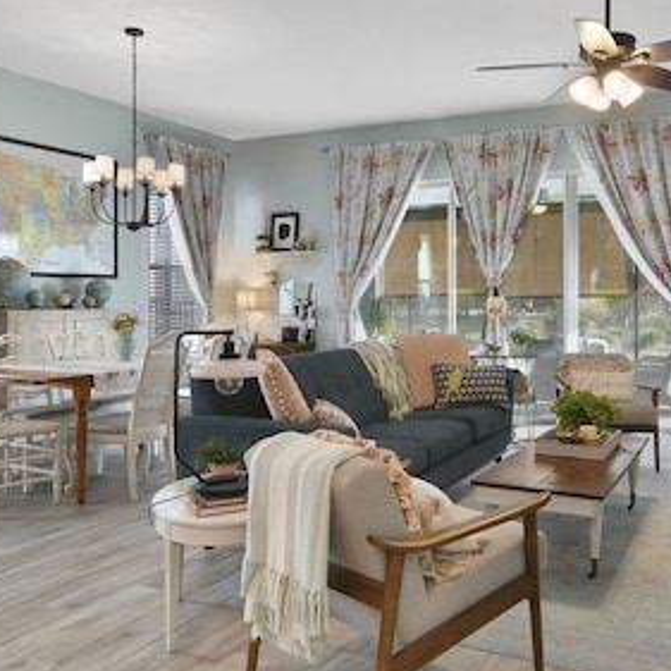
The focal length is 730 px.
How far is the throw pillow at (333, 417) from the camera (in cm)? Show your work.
Opposite edges: (312, 404), (360, 433)
Real size ≈ 28.6 cm
Size in the image = √((360 - 312)² + (433 - 404)²) = 56 px
Distance from the camera = focal length × real size / size in the image = 730 × 28.6 / 56 = 372.8 cm
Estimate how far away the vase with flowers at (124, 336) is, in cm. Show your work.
Opposite edges: (128, 312), (121, 360)
Real size ≈ 36.6 cm
Size in the image = √((128 - 121)² + (360 - 312)²) = 49 px
Distance from the camera = focal length × real size / size in the image = 730 × 36.6 / 49 = 545.3 cm
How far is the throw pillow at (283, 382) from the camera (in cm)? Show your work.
Opposite edges: (258, 348), (297, 422)
Real size ≈ 41.6 cm
Size in the image = √((297 - 258)² + (422 - 348)²) = 84 px
Distance from the camera = focal length × real size / size in the image = 730 × 41.6 / 84 = 361.5 cm
